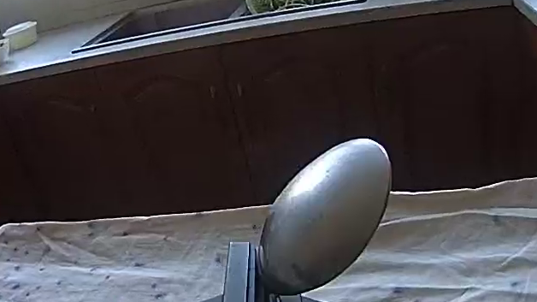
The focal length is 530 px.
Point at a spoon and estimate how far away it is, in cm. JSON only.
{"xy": [325, 219], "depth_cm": 9.5}
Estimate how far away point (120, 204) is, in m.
1.46
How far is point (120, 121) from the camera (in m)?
1.35
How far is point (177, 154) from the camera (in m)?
1.36
